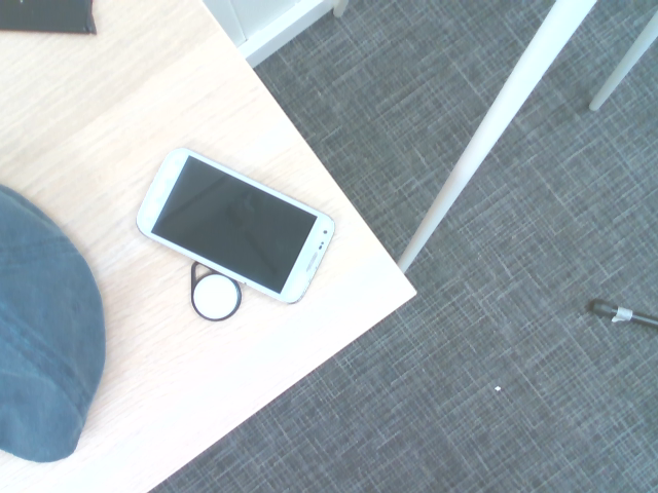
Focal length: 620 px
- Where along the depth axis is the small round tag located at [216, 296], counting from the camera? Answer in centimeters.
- 43.7 centimeters
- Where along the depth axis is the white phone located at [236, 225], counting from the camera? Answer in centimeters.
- 43.2 centimeters
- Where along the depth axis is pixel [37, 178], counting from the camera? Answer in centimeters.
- 44.3 centimeters
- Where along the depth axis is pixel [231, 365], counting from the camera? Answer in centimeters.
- 43.8 centimeters
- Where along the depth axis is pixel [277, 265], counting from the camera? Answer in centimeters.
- 43.2 centimeters
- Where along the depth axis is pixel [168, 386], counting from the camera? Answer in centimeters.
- 43.8 centimeters
